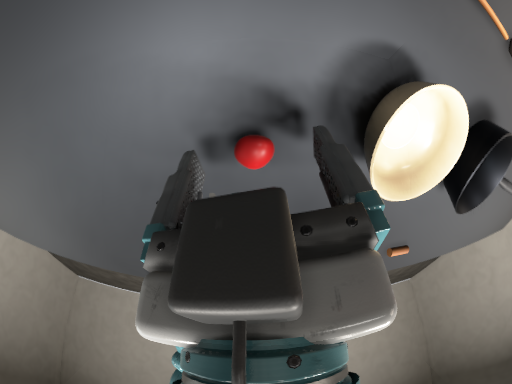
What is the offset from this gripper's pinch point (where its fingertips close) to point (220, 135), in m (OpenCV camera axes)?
(-0.030, -0.016, 0.009)

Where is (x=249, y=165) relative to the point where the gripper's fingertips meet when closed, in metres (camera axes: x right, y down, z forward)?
(-0.005, 0.011, 0.005)

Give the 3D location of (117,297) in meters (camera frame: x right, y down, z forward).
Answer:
(-3.556, 2.709, 3.626)

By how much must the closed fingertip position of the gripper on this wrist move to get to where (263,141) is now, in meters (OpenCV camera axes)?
(0.006, -0.006, -0.007)

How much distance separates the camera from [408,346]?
2.896 meters

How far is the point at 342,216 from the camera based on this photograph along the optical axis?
0.069 m

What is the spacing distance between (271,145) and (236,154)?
3.0cm

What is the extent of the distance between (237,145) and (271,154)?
0.029 meters

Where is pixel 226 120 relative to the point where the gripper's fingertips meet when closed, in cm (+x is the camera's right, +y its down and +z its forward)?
(-2.4, -2.7, -0.1)

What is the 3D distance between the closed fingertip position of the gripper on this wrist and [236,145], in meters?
0.016

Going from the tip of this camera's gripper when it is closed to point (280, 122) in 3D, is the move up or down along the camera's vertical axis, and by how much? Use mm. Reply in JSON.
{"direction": "up", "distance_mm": 26}

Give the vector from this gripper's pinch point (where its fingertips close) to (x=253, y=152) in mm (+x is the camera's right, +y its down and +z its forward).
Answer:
(-1, 2, -5)

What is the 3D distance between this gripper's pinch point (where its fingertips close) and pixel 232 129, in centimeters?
2.9

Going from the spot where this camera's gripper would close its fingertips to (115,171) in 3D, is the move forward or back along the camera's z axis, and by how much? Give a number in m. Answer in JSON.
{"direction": "forward", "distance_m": 0.029}

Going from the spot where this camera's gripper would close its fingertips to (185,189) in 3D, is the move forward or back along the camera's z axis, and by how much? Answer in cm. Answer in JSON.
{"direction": "back", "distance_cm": 3.4}

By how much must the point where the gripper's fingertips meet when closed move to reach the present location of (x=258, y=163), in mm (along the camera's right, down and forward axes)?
(3, 10, 2)

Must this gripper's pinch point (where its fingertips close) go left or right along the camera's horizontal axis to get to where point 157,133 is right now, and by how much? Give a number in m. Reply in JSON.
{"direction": "left", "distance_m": 0.089}

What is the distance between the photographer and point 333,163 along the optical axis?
106 mm

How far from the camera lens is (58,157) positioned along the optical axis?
15.9cm

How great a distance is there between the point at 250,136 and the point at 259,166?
1.02 inches
